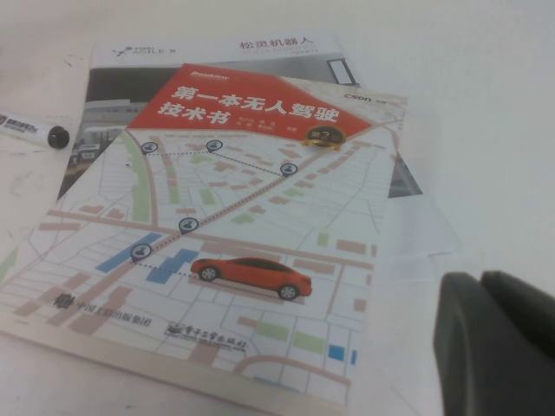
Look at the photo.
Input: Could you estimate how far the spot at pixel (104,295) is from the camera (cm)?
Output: Close to 25.9 centimeters.
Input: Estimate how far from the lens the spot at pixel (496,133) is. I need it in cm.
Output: Looks like 37.9 centimeters.
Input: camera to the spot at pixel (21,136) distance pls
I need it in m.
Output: Around 0.371 meters.
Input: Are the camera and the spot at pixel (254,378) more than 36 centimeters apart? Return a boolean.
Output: False
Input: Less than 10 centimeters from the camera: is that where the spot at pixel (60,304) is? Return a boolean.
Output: False
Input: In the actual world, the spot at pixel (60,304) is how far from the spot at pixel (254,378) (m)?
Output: Estimated: 0.103 meters.
